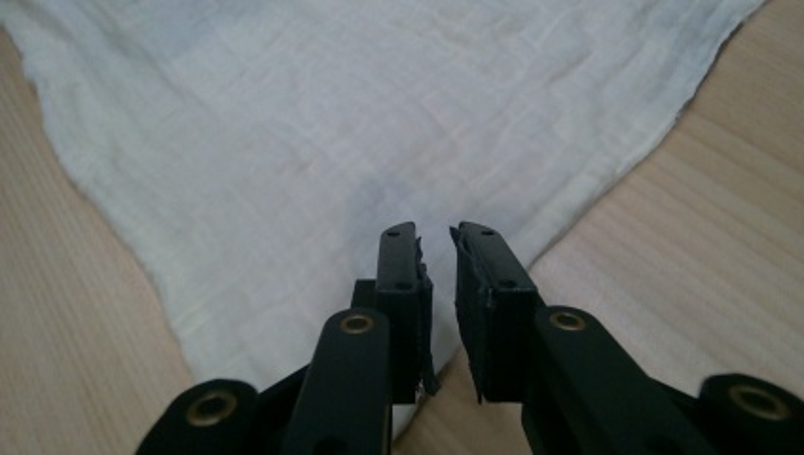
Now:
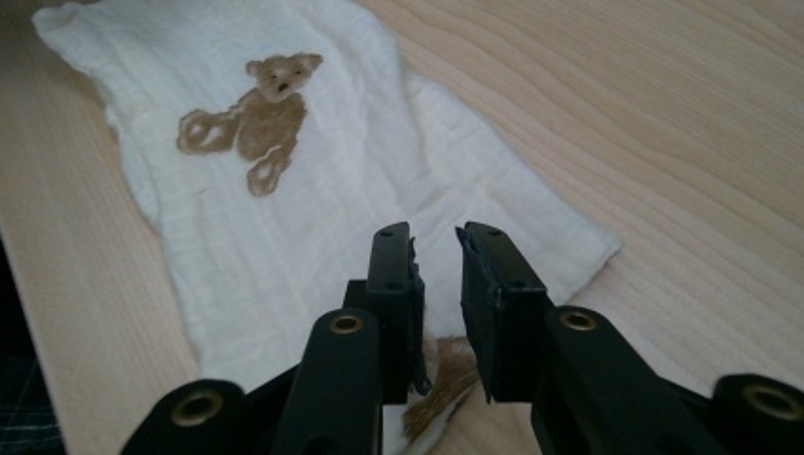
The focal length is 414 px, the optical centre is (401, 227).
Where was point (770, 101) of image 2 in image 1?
[774, 38]
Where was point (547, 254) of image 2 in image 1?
[529, 213]
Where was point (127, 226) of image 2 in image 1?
[53, 196]
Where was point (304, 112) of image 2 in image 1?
moved
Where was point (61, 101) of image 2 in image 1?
out of view
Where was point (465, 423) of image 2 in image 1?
[440, 404]
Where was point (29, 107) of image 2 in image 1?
out of view
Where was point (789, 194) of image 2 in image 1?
[795, 139]
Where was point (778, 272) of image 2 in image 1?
[783, 224]
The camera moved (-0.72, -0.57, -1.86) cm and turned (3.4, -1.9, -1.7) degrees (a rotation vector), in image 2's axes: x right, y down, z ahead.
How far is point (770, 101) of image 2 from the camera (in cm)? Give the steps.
Same point in image 1: (774, 38)
Lens distortion: small
Without the rotation = (774, 38) rotated by (-3.4, 1.9, 1.7) degrees = (795, 73)
Parallax in y = 73 - 101 = -28 px
Pixels from centre = 73 - 227 = -154 px
Depth = (focal length × move down - pixels from centre × move ahead) / parallax = (414 × (-0.57) - (-154) × (-1.86)) / (-28) = (-235.98 - 286.44) / (-28) = -522.42 / (-28) = 18.7 cm
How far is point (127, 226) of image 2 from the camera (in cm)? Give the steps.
Same point in image 1: (53, 196)
Lens distortion: small
Without the rotation = (53, 196) rotated by (-3.4, 1.9, 1.7) degrees = (78, 211)
Parallax in x = 78 - 127 = -49 px
Pixels from centre = 78 - 401 = -323 px
Depth = (focal length × move right - pixels from centre × move ahead) / parallax = (414 × (-0.72) - (-323) × (-1.86)) / (-49) = (-298.08 - 600.78) / (-49) = -898.86 / (-49) = 18.3 cm
